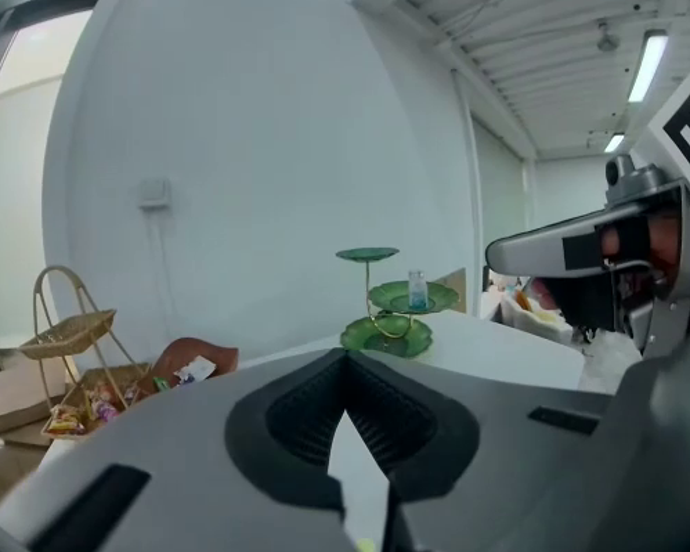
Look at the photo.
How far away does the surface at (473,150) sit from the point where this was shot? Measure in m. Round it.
1.39 meters
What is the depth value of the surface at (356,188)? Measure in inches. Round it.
32 inches
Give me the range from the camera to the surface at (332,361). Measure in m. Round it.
0.10 meters
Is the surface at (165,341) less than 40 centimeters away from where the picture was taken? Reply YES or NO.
NO
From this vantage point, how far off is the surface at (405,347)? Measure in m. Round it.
0.53 meters
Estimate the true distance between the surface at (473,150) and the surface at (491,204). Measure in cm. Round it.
120 centimeters
